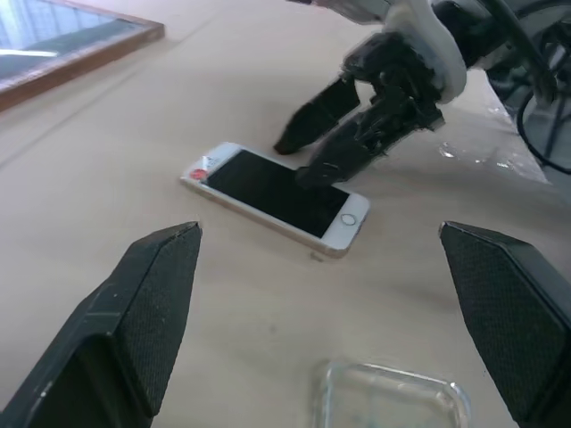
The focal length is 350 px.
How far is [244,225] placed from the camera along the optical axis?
19.6 cm

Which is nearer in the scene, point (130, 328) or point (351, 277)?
point (130, 328)

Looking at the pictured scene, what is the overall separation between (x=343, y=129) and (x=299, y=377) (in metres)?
0.129

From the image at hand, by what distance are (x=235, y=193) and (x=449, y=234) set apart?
13.5cm

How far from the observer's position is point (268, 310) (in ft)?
0.515

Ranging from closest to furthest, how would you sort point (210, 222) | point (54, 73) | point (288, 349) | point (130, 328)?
1. point (130, 328)
2. point (288, 349)
3. point (210, 222)
4. point (54, 73)

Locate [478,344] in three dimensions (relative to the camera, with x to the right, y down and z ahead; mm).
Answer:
(44, 30, 80)

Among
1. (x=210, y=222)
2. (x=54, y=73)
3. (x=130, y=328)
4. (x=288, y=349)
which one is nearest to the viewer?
(x=130, y=328)

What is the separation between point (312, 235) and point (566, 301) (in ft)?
0.442

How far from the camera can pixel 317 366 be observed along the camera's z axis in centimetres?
14.0

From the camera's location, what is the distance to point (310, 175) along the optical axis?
0.207 m

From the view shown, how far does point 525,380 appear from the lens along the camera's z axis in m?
0.064

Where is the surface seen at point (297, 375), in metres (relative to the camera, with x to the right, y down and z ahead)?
(0.004, 0.063, 0.136)

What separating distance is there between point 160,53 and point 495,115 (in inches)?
13.04

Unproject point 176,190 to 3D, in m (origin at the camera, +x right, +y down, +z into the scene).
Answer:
(-0.065, -0.014, 0.207)

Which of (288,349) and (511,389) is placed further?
(288,349)

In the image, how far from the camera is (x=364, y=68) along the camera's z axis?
178 millimetres

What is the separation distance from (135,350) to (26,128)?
23.6 centimetres

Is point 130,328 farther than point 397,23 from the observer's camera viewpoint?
No

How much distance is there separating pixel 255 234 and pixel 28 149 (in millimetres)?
155

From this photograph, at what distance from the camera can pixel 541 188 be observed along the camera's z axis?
0.851 feet

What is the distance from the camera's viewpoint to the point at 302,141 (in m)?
0.245

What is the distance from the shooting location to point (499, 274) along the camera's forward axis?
7.4 cm
